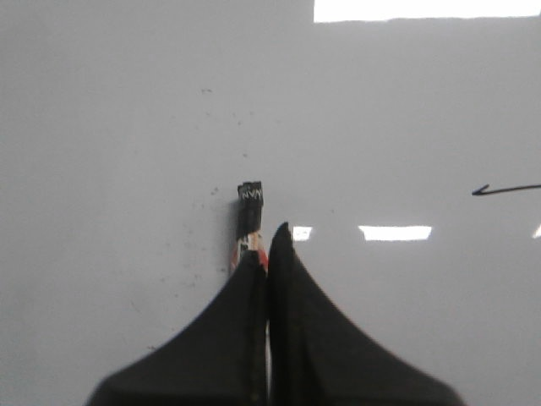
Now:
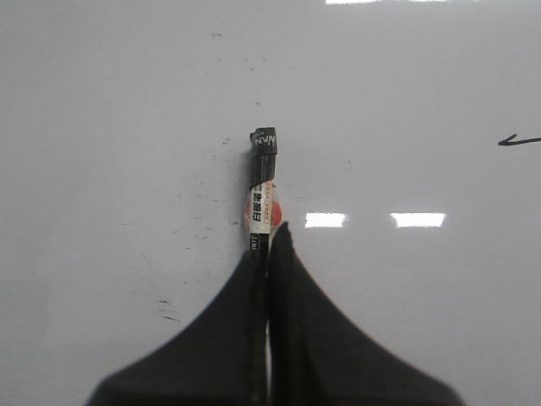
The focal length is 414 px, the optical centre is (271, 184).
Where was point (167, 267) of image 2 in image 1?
[157, 315]
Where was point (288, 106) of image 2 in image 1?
[273, 157]
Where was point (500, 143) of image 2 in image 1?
[473, 193]
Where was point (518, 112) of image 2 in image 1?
[490, 164]
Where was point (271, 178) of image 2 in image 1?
[257, 228]
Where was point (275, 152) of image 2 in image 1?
[261, 205]
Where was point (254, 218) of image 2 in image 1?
hidden
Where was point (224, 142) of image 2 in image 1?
[212, 192]
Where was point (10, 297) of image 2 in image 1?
[5, 344]
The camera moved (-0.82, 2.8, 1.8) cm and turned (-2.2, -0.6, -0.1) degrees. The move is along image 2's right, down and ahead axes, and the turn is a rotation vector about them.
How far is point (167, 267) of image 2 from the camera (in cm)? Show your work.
Match in image 1: (157, 315)
Lens distortion: small
Corrected for the turn = (157, 315) rotated by (2.2, 0.6, 0.1) degrees = (163, 297)
Disparity in y = 297 - 267 = 30 px
Pixels from centre = 297 - 184 = 113 px
Depth = (focal length * move down - pixels from centre * move ahead) / disparity = (414 * 2.8 - 113 * 1.8) / 30 = (1159.2 - 203.4) / 30 = 955.8 / 30 = 31.9 cm
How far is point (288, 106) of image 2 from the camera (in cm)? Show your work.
Match in image 1: (273, 157)
Lens distortion: small
Corrected for the turn = (273, 157) rotated by (2.2, 0.6, 0.1) degrees = (277, 141)
Disparity in y = 141 - 106 = 35 px
Pixels from centre = 141 - 184 = -43 px
Depth = (focal length * move down - pixels from centre * move ahead) / disparity = (414 * 2.8 - (-43) * 1.8) / 35 = (1159.2 - (-77.4)) / 35 = 1236.6 / 35 = 35.3 cm
